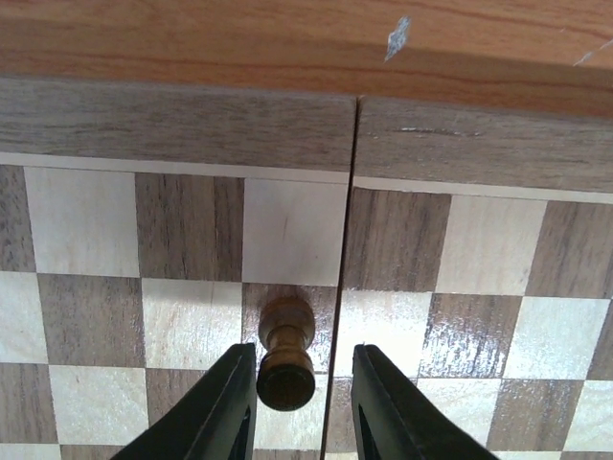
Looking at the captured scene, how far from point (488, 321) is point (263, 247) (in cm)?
7.5

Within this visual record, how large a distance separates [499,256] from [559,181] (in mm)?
27

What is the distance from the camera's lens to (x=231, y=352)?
8.5 cm

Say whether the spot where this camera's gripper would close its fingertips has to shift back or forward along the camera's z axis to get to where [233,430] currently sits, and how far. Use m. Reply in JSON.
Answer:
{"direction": "back", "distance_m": 0.022}

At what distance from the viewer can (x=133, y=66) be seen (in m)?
0.116

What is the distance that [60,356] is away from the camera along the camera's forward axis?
115 millimetres

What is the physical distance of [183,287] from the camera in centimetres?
11.0

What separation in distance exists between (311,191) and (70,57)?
87 millimetres

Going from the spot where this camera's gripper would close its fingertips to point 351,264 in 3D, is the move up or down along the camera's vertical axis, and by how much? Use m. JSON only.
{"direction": "up", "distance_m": 0.025}

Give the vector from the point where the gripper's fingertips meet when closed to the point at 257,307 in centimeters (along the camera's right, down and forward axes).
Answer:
(-1.4, -1.2, 1.8)

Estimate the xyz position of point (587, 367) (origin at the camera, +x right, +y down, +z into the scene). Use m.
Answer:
(0.097, 0.046, 0.126)

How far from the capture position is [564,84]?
12.4cm

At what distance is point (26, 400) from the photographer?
0.118 m

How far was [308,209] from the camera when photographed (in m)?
0.106

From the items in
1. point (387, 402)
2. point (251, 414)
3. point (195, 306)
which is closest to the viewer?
point (387, 402)

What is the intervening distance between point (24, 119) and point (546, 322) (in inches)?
6.44

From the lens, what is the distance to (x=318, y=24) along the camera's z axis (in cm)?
11.6

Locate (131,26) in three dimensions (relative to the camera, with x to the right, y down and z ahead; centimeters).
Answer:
(-5.2, -6.3, 11.3)

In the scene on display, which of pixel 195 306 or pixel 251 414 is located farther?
pixel 195 306

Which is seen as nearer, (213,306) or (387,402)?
(387,402)

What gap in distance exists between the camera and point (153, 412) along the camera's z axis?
0.399ft

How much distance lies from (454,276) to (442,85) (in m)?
0.062

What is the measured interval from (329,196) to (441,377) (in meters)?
0.072

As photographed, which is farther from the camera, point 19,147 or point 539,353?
point 539,353

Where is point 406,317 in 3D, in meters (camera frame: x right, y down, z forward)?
(0.032, 0.027, 0.116)

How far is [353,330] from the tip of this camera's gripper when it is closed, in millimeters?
26

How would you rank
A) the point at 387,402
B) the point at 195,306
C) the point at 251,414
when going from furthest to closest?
1. the point at 195,306
2. the point at 251,414
3. the point at 387,402
